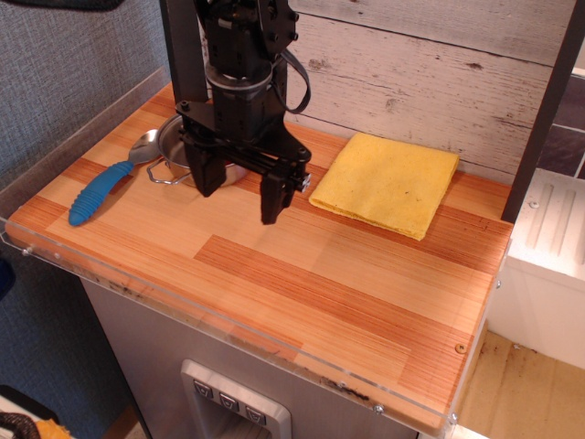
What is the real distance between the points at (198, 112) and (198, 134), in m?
0.016
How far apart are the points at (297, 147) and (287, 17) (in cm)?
7.9
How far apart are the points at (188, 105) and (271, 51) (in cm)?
9.0
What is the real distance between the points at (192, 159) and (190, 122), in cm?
2.6
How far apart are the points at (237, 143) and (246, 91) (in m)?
0.043
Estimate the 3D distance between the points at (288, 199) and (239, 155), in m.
0.050
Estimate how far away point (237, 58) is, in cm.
30.9
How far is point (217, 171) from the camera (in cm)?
41.0
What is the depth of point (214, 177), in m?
0.410
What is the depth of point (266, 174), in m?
0.359
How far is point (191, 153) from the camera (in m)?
0.381
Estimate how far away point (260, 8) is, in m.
0.282
